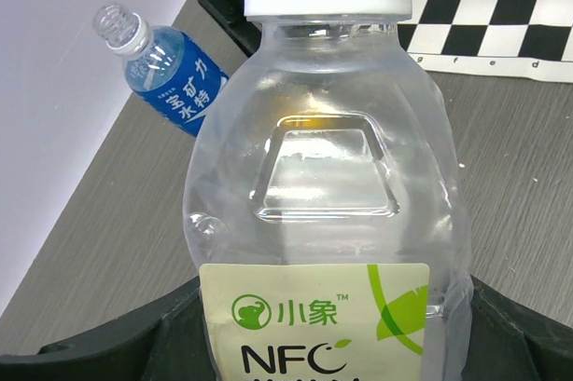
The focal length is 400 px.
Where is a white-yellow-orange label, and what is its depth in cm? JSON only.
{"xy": [315, 326], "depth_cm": 9.1}
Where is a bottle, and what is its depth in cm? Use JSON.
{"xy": [174, 76], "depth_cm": 30.4}
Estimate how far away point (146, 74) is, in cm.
29.9
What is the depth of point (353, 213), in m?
0.08
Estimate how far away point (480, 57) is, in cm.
38.4
